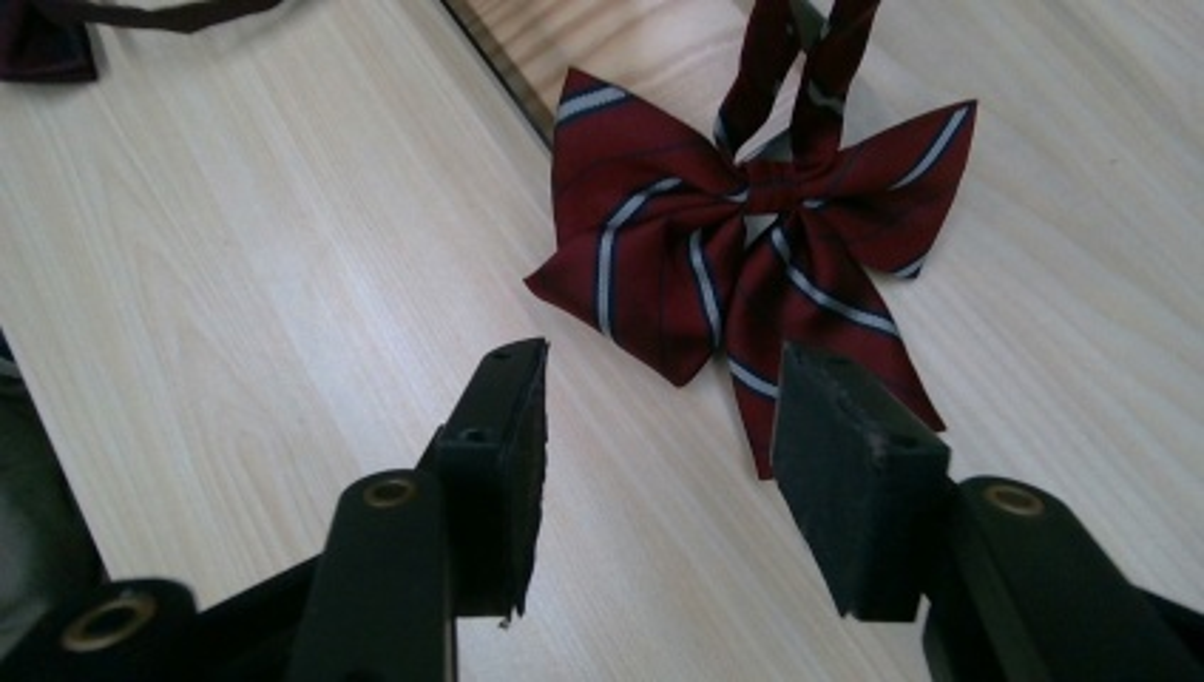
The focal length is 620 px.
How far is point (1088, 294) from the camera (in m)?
0.21
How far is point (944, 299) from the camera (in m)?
0.21
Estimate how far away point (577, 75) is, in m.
0.17
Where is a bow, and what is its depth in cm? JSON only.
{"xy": [691, 288], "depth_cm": 20.2}
